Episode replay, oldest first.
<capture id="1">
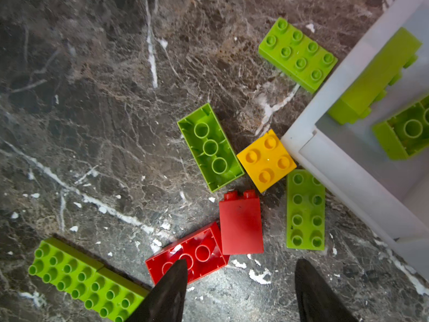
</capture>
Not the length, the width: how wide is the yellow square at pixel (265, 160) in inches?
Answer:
Something like 1.2 inches.
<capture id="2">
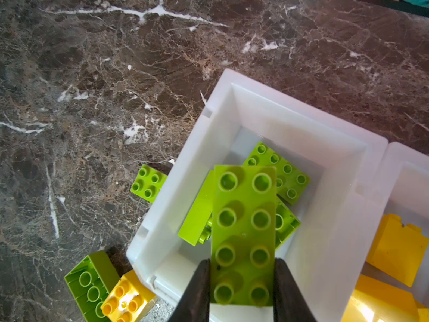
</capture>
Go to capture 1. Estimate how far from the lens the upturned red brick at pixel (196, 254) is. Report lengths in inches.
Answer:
6.0 inches or so.
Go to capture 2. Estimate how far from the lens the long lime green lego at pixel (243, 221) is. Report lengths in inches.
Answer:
Around 3.4 inches.
